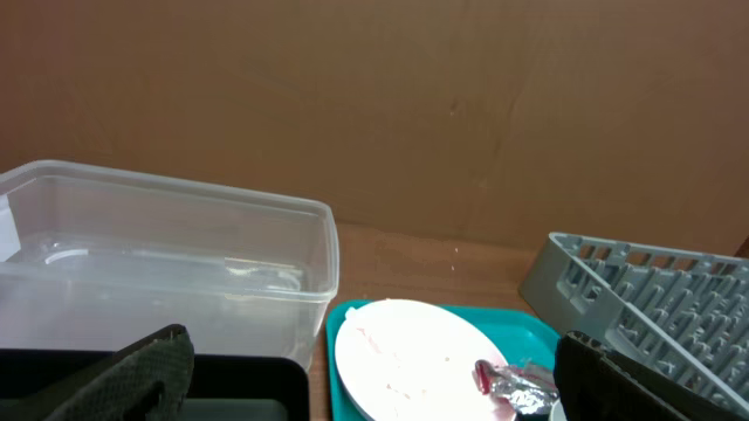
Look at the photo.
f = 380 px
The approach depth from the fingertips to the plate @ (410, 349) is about 9 inches.
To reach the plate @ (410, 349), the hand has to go right.
